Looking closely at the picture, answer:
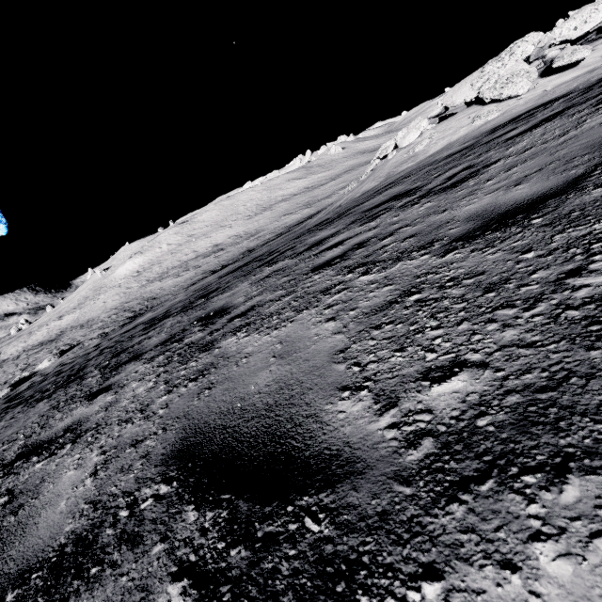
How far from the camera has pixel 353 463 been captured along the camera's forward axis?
103 centimetres

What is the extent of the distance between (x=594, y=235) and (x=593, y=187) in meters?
0.78

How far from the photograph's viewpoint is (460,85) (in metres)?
10.9

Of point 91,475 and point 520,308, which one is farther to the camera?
point 91,475

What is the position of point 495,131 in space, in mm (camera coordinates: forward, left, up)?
(6820, -4401, 3847)

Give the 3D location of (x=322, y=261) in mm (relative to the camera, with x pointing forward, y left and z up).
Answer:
(4367, -307, 566)

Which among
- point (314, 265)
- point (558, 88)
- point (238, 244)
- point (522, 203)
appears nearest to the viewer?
point (522, 203)

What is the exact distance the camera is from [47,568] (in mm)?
1368

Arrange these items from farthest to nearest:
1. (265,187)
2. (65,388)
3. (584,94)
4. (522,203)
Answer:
(265,187) > (65,388) > (584,94) > (522,203)

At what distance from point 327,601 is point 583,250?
5.69 feet

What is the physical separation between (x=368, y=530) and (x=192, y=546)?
0.67 meters

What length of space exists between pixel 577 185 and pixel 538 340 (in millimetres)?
1770

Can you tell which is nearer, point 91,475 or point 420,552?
point 420,552

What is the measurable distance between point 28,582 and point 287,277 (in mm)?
3826

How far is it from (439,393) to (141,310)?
33212mm

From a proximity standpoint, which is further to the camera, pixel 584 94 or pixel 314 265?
pixel 584 94

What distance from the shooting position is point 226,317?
4398mm

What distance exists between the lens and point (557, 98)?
250 inches

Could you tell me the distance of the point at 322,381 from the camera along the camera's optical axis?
1.58 m

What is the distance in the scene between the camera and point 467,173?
4492 mm

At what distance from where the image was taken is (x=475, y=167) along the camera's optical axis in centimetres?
452

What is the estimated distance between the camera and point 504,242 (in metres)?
1.92

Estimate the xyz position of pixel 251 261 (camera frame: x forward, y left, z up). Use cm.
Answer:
(1187, 195, 158)
